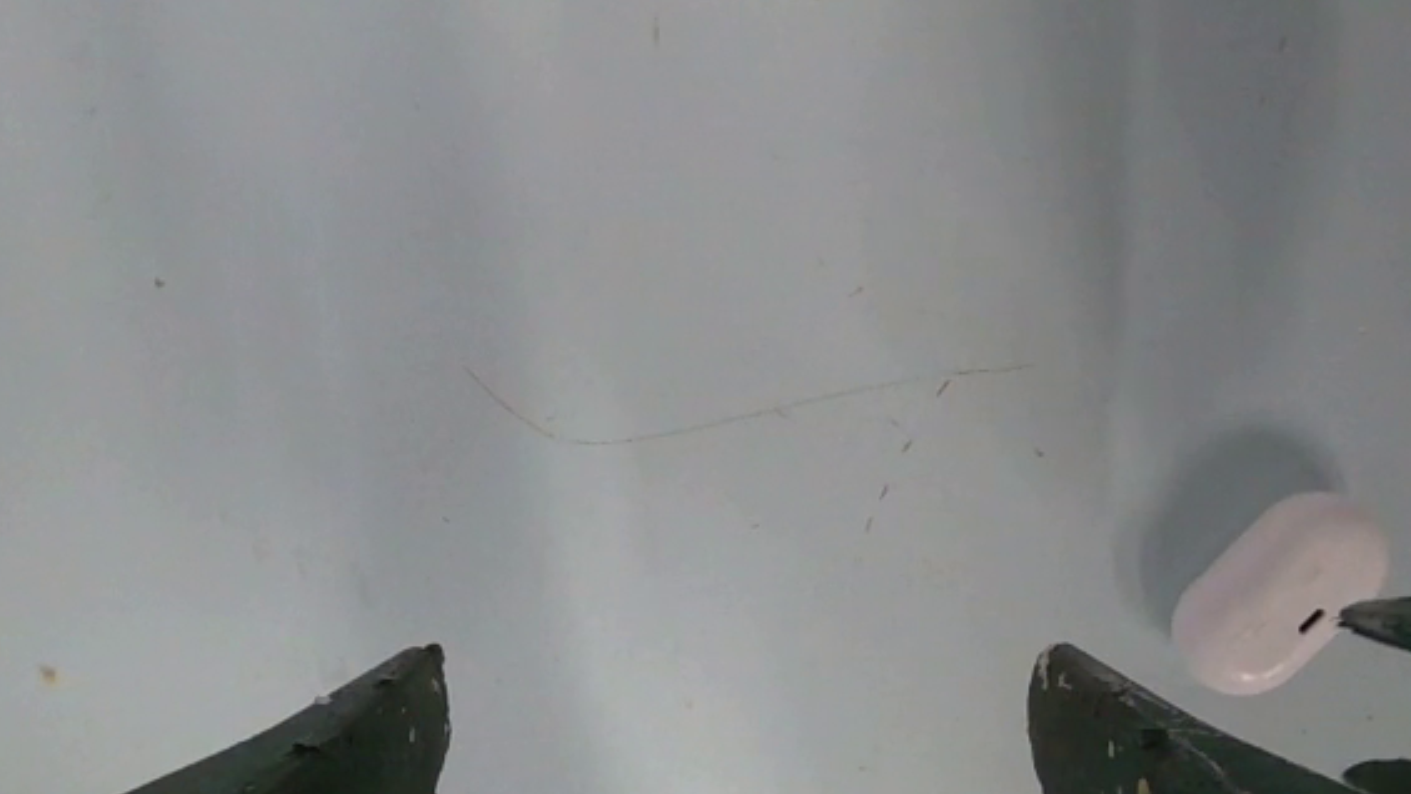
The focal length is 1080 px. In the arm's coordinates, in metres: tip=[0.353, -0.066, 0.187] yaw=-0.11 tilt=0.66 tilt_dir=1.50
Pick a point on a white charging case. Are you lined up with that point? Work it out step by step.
White charging case: pixel (1302, 568)
Where the gripper would land if lowered straight down: (760, 478)
Gap right in the picture ≈ 0.161 m
Gap up in the picture ≈ -0.026 m
Picture right, in the arm's axes = (cos(yaw), sin(yaw)) = (cos(-0.11), sin(-0.11)) = (0.994, -0.110)
Picture up, in the arm's axes = (-sin(yaw), cos(yaw)) = (0.110, 0.994)
Move = gap right * picture right + gap up * picture up = 0.161 * (0.994, -0.110) + (-0.026) * (0.110, 0.994) = (0.157, -0.044) m
New position = tip + move = (0.353, -0.066) + (0.157, -0.044) = (0.510, -0.110) m
Length of the move = sqrt(0.157^2 + (-0.044)^2) = 0.163 m
Lined up (within 0.02 m)? 0.163 >= 0.02, so no
